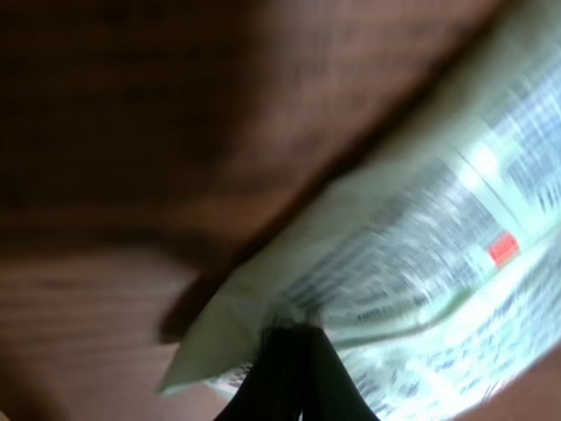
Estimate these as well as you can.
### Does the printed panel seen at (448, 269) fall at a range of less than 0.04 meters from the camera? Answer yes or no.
no

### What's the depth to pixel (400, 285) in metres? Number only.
0.091

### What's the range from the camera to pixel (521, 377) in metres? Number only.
0.138

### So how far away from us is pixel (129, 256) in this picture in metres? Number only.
0.085

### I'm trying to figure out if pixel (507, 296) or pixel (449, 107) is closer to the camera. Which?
pixel (449, 107)

